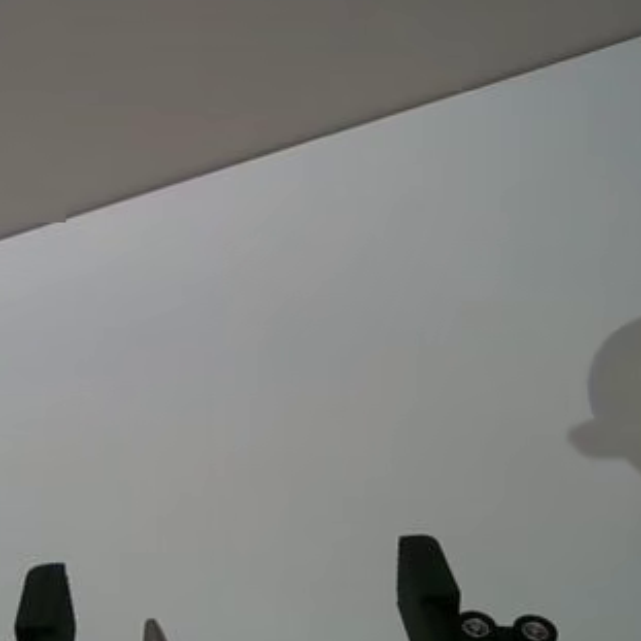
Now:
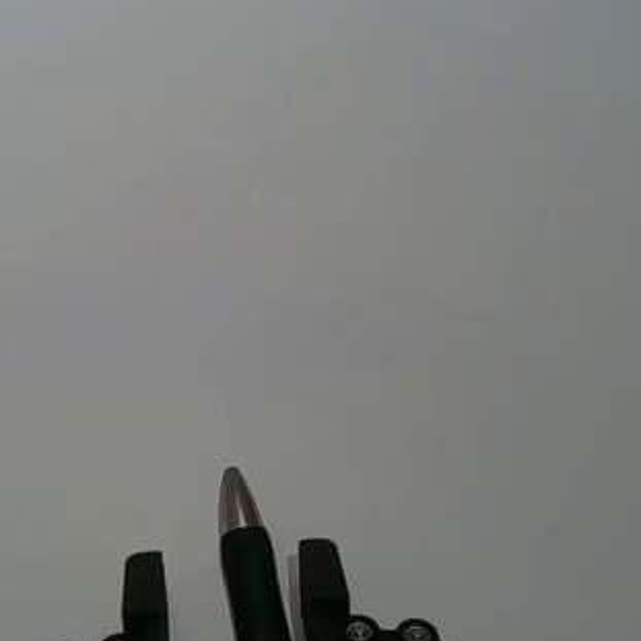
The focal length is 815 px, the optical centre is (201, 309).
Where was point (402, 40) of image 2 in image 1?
[278, 262]
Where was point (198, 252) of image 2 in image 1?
[127, 454]
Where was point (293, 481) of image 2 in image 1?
[201, 624]
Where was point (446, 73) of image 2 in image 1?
[312, 284]
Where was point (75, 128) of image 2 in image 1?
[33, 370]
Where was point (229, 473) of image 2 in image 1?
[150, 623]
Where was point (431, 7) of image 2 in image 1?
[300, 232]
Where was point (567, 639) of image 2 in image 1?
out of view
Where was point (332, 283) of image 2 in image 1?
[228, 464]
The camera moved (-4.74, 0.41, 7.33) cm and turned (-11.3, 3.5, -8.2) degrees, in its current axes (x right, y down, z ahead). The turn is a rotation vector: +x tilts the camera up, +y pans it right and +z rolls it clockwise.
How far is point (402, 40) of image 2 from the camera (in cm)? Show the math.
Match in image 1: (278, 262)
Lens distortion: small
Corrected for the turn = (278, 262) rotated by (11.3, -3.5, 8.2) degrees = (247, 106)
Shift in x = 247 - 402 = -155 px
Pixels from centre = 247 - 201 = 46 px
Depth = (focal length * move right - pixels from centre * move ahead) / shift = (815 * (-4.74) - 46 * 7.33) / (-155) = (-3863.1 - 337.18) / (-155) = -4200.28 / (-155) = 27.1 cm
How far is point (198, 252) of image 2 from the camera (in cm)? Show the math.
Match in image 1: (127, 454)
Lens distortion: small
Corrected for the turn = (127, 454) rotated by (11.3, -3.5, 8.2) degrees = (69, 277)
Shift in x = 69 - 198 = -129 px
Pixels from centre = 69 - 201 = -132 px
Depth = (focal length * move right - pixels from centre * move ahead) / shift = (815 * (-4.74) - (-132) * 7.33) / (-129) = (-3863.1 - (-967.56)) / (-129) = -2895.54 / (-129) = 22.4 cm
